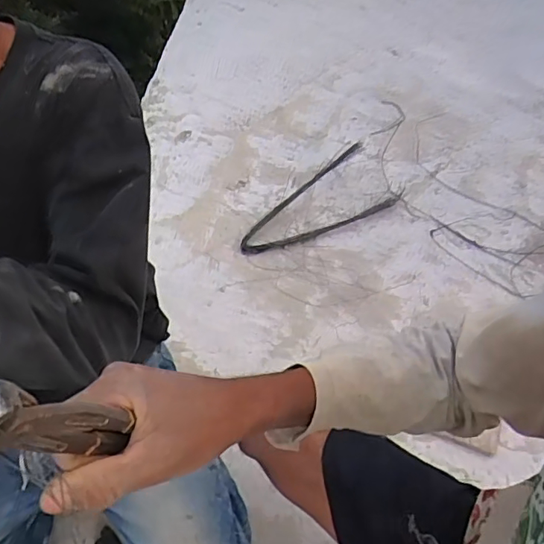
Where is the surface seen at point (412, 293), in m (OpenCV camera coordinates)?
(0.323, 0.049, 1.210)

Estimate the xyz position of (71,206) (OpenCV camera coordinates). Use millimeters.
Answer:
(-195, -64, 511)

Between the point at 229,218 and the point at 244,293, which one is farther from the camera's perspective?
the point at 229,218

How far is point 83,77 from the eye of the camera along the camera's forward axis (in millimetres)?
519

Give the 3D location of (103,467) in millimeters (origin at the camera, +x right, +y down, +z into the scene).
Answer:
(-95, 110, 295)

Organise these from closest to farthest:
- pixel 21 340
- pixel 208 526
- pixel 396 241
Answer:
pixel 21 340, pixel 208 526, pixel 396 241

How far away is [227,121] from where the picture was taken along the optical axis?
1733mm

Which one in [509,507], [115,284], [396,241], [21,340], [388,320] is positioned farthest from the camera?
[396,241]

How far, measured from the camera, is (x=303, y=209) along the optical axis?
4.699ft

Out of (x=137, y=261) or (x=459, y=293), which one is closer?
(x=137, y=261)

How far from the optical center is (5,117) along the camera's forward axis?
20.02 inches

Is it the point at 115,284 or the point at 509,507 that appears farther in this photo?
the point at 509,507

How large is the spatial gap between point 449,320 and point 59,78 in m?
0.958

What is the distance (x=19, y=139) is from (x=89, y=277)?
0.525ft

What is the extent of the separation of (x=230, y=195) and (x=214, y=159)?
16.3 cm

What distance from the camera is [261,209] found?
1.449 meters

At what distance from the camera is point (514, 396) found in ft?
1.387

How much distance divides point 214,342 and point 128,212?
0.698 m

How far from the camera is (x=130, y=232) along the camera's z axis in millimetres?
493

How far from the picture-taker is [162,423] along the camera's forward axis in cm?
31.3

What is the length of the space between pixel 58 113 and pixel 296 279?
812mm

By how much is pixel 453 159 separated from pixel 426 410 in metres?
1.251

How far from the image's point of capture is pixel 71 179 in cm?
51.4
